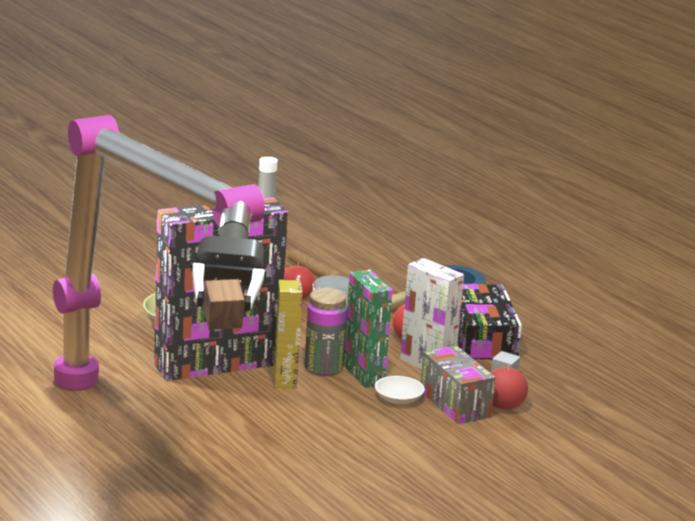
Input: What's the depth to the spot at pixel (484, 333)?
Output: 10.5 ft
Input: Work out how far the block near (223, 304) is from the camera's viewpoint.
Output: 8.2 ft
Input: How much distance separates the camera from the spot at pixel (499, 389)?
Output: 9.9 ft
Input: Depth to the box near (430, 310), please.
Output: 10.2 ft
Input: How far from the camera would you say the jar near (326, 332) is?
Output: 10.1 ft
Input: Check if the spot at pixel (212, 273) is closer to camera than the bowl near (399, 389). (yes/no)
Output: yes
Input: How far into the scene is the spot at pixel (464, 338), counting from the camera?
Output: 10.5 ft
